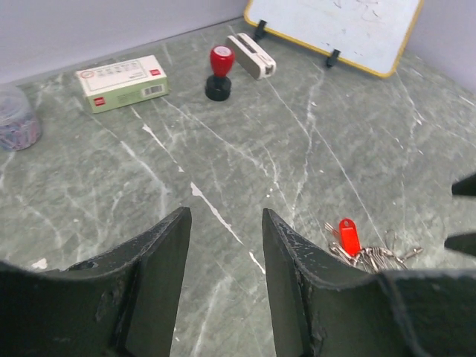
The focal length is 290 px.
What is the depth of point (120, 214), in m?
0.330
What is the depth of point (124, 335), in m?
0.070
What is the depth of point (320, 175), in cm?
40.7
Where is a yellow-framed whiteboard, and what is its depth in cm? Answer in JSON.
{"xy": [335, 30], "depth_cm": 53.8}
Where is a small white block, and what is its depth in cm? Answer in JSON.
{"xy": [251, 54], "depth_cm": 49.1}
